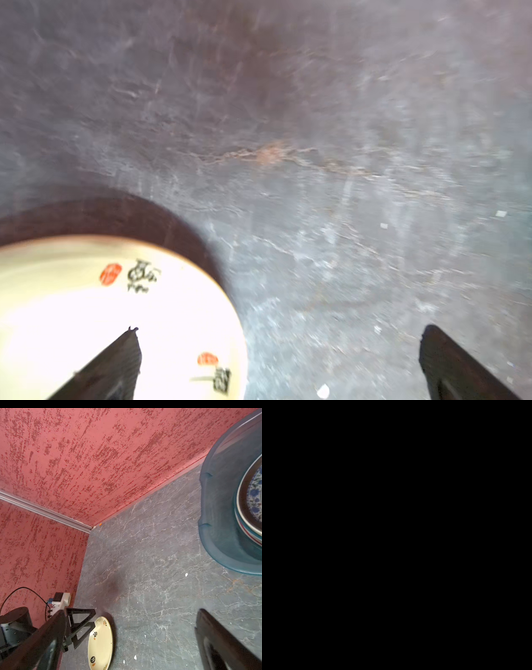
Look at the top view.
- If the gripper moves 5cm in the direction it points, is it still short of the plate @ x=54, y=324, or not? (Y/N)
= N
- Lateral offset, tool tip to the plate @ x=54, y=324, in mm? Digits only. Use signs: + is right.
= -96
